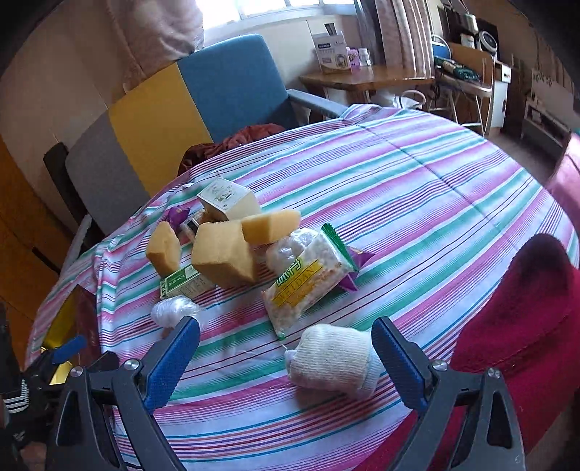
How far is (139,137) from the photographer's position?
0.703m

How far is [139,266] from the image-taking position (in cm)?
34.9

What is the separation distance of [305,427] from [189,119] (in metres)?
0.997

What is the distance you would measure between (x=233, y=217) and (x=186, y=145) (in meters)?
0.726

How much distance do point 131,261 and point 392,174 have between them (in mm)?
499

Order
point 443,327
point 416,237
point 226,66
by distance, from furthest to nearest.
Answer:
point 226,66 > point 416,237 > point 443,327

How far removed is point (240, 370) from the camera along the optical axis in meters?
0.200

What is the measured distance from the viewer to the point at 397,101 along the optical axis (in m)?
0.698

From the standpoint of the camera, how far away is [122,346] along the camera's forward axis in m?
0.248

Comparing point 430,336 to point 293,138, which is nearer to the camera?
point 430,336

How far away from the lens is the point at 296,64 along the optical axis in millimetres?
900

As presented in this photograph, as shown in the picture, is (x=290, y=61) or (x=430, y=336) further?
(x=290, y=61)

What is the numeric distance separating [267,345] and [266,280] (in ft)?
0.260

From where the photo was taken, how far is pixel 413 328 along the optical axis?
0.582 feet

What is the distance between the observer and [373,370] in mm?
140

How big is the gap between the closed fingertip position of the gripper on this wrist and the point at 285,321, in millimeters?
82

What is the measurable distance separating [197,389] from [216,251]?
6.02 inches

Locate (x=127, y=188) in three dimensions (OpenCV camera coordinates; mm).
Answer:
(-727, -297, 810)

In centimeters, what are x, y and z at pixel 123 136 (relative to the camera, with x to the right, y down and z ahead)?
(-69.8, -50.4, 67.5)

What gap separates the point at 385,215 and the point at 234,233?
19.2 centimetres

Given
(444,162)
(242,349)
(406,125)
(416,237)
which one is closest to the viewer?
(242,349)

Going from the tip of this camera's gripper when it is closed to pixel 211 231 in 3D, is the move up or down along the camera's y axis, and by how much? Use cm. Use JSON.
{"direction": "up", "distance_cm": 5.9}

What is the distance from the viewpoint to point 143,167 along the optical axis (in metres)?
0.783

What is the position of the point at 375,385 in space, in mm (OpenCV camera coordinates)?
(68, 100, 137)

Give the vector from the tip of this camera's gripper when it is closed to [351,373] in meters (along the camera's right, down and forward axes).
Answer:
(0.047, 0.052, 0.011)

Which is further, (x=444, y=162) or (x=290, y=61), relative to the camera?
(x=290, y=61)

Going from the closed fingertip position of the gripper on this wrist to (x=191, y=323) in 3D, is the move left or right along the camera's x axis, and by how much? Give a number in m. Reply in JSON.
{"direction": "left", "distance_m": 0.052}
